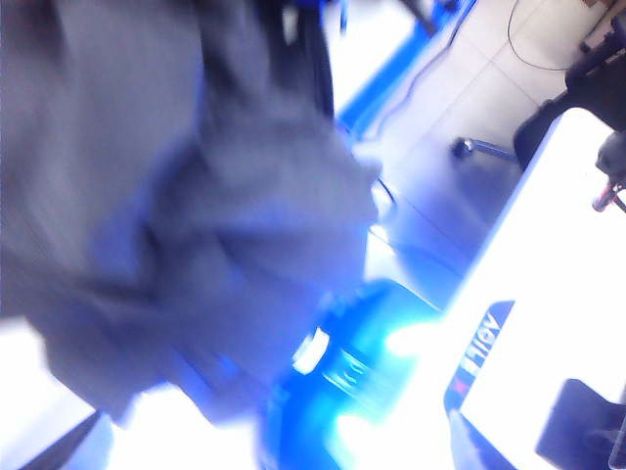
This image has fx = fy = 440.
How far away from the viewer does the surface at (528, 336) sit?
(A) 0.2 meters
(B) 0.3 meters
(C) 0.4 meters
(C) 0.4 meters

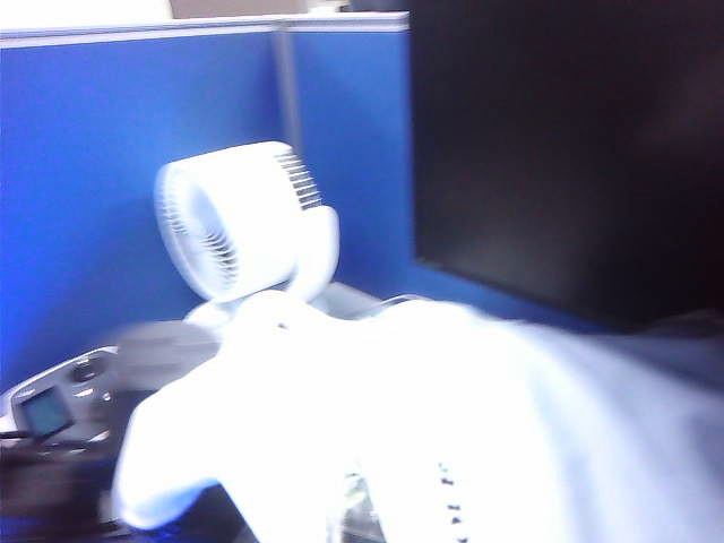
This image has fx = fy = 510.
How far away from the viewer does the surface at (428, 139) sit?
(A) 0.9 meters
(B) 0.3 meters
(C) 0.5 meters
(D) 0.2 meters
(C) 0.5 meters

